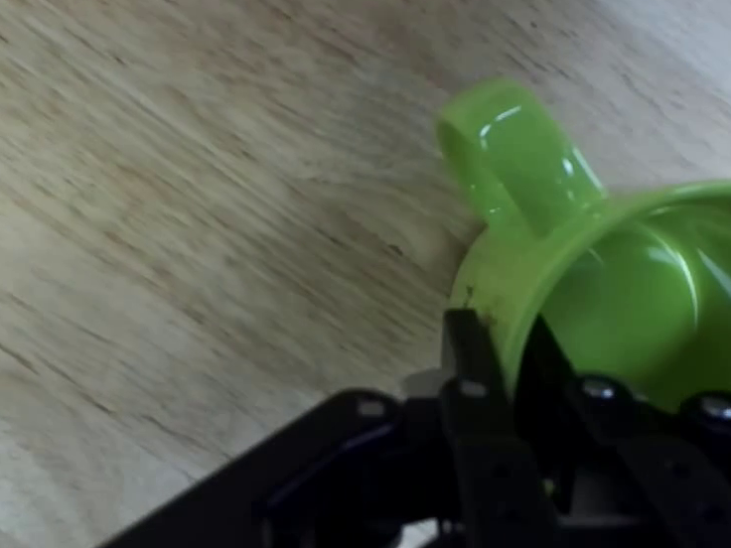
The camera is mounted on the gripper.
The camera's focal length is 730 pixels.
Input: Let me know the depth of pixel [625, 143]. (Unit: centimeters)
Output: about 23.4 centimeters
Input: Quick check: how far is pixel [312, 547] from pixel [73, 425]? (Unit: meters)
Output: about 0.159 meters
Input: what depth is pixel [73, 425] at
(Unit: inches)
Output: about 9.5 inches
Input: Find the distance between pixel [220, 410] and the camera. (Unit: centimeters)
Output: about 24.1 centimeters
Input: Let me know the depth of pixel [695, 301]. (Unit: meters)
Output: about 0.220 meters
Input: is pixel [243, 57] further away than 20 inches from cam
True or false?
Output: false
